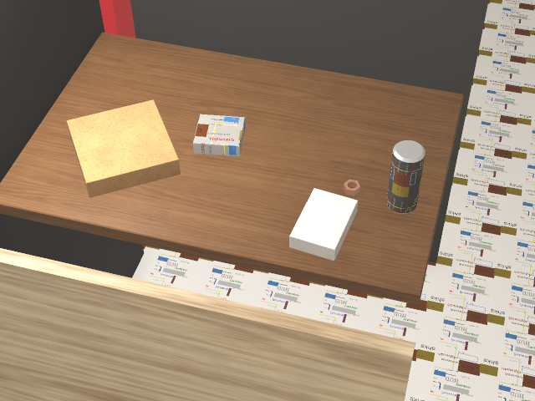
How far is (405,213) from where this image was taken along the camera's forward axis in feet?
5.14

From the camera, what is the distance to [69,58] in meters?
1.81

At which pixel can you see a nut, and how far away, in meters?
[352, 184], 1.614 meters

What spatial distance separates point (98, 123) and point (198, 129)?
18.7 cm

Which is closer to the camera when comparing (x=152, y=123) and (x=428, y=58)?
(x=152, y=123)

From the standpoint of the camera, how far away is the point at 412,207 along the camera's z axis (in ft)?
5.13

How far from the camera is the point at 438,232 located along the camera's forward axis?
7.810ft

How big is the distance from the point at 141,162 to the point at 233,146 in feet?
0.56

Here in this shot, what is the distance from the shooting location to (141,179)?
1619 millimetres

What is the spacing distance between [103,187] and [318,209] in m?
0.39

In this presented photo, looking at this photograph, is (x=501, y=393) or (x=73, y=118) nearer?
(x=73, y=118)

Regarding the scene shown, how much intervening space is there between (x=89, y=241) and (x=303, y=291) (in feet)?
2.02

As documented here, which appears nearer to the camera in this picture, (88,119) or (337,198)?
(337,198)

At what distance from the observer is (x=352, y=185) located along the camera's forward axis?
1.61m

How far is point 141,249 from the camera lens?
97.61 inches

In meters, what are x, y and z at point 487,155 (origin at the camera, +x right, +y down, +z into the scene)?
(0.671, -0.136, 2.751)

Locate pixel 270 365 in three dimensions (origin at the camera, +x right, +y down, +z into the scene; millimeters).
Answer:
(4, 200, 1096)

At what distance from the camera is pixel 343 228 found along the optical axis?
1512mm
